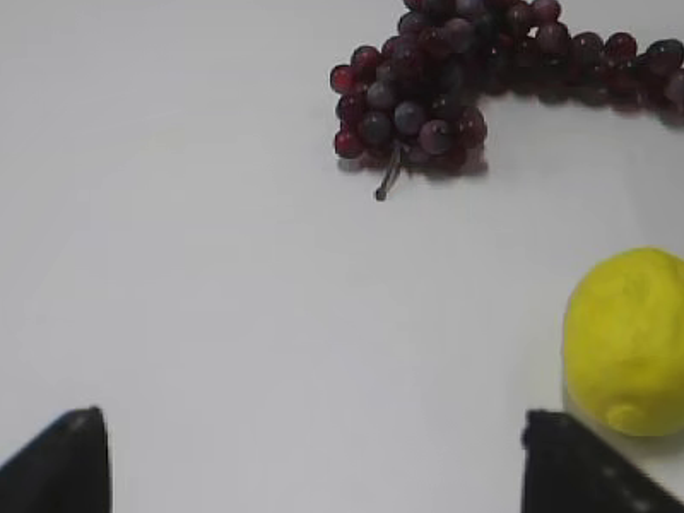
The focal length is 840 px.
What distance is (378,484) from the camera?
0.34 m

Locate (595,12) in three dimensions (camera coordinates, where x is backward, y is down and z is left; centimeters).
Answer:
(-52.0, -14.8, -15.3)

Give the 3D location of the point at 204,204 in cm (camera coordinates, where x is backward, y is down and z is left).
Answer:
(-43.4, -2.7, 7.2)

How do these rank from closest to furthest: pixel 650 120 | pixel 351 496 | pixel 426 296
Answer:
pixel 351 496 < pixel 426 296 < pixel 650 120

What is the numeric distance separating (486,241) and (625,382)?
0.12 m

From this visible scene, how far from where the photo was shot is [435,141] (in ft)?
1.37

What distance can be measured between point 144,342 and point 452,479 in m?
0.15

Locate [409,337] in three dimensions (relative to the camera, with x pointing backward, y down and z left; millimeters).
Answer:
(-382, 37, -30)

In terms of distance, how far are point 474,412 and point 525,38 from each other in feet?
0.70

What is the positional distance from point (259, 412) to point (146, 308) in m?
0.08

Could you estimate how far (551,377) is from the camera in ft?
1.21

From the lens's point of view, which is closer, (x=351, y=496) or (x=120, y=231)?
(x=351, y=496)

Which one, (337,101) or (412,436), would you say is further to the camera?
(337,101)

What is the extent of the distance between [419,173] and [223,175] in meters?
0.10

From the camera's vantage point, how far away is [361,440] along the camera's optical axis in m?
0.35

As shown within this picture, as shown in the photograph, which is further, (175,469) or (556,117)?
(556,117)

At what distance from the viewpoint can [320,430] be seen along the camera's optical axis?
1.164 feet

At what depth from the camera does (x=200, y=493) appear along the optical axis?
1.114 ft

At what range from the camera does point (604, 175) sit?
440 millimetres

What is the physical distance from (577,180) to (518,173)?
2.9 cm

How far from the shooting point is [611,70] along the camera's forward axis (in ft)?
1.50

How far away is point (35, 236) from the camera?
0.42m

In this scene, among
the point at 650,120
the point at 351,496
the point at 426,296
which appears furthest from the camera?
the point at 650,120
